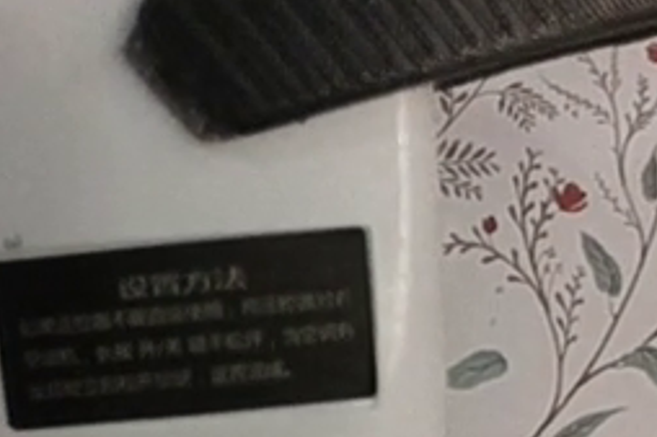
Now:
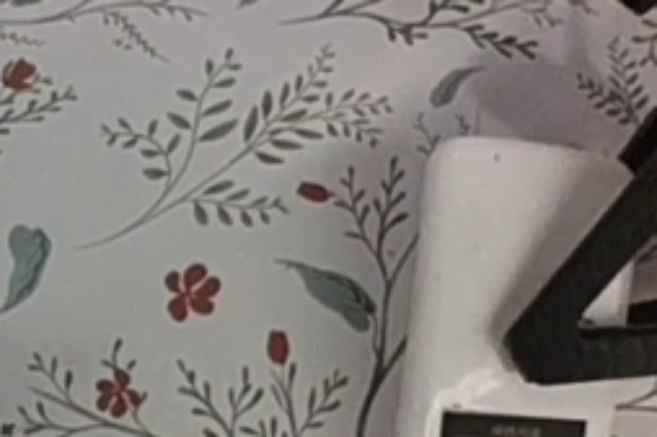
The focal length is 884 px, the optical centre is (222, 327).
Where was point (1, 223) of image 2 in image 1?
out of view
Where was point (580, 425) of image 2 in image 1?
moved
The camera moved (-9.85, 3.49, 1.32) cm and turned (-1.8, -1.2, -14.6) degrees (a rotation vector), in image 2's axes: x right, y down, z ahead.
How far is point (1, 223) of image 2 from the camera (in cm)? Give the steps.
Match in image 1: out of view, so can't triangulate
Depth ≈ 25.7 cm
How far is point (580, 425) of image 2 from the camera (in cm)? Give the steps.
Match in image 1: it moved, so can't triangulate
Depth ≈ 20.2 cm
